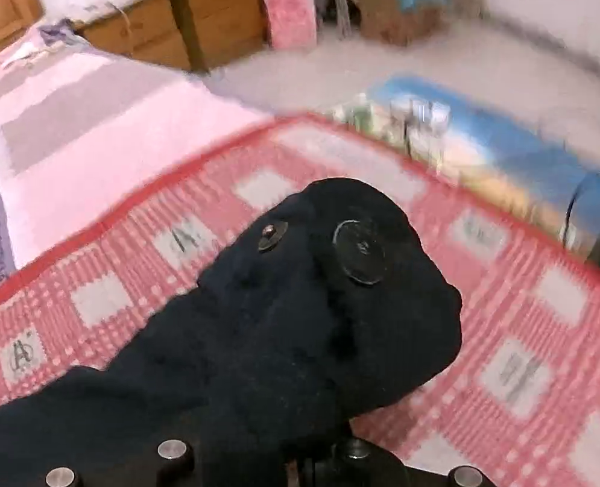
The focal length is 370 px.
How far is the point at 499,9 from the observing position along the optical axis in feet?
7.604

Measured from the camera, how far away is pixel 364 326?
0.331 ft

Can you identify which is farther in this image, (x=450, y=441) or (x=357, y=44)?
(x=357, y=44)

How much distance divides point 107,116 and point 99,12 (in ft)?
3.598

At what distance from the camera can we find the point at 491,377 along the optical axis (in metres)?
0.166

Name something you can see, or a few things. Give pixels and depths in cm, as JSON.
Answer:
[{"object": "bedside blanket", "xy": [549, 356], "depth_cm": 16.9}]

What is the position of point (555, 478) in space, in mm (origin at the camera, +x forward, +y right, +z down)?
(123, 131, 109)

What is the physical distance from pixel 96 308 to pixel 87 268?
4.1 centimetres

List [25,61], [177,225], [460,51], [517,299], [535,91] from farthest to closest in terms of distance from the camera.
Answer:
1. [460,51]
2. [535,91]
3. [25,61]
4. [177,225]
5. [517,299]

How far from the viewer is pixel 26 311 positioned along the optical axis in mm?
212

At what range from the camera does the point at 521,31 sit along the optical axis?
2256mm

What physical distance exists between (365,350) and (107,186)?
0.297 meters

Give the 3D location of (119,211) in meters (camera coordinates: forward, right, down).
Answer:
(0.278, -0.146, -0.029)

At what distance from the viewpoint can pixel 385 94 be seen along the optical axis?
25.26 inches

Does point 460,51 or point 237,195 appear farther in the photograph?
point 460,51

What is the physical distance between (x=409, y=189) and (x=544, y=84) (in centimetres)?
211.2

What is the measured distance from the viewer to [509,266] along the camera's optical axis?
0.214m

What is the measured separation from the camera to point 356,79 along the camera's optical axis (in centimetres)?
153.8
